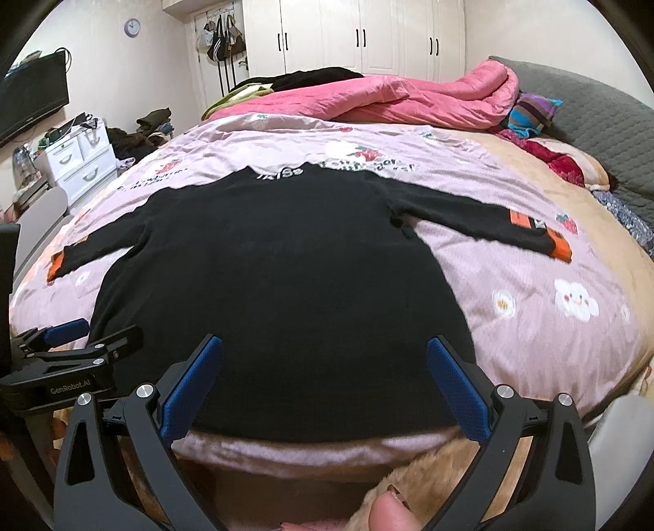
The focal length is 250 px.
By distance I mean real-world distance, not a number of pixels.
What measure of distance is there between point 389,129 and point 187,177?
0.687 metres

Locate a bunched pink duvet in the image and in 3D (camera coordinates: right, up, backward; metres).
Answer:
(388, 97), at (0.279, 0.749, -0.891)

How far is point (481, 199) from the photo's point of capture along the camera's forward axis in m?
0.389

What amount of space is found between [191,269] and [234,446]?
203 millimetres

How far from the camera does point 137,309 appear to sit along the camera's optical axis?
22.2cm

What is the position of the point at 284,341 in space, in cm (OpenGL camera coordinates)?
(-3.5, -6.2, -20.6)

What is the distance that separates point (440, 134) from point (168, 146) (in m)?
0.983

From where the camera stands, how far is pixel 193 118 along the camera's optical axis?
2.602 m

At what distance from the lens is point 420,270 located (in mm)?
243

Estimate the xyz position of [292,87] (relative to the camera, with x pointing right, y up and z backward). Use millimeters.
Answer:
(-158, 860, -957)

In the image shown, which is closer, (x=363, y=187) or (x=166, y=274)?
(x=166, y=274)

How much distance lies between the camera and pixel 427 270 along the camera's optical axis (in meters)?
0.241

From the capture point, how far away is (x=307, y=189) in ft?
1.347

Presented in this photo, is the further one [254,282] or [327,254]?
[327,254]

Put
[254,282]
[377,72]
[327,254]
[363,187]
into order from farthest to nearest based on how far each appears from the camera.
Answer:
[377,72] → [363,187] → [327,254] → [254,282]

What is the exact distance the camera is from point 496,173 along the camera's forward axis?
1.498 ft

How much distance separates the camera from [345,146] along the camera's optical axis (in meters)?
0.610

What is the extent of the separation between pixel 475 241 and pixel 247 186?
395 mm

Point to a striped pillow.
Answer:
(531,112)
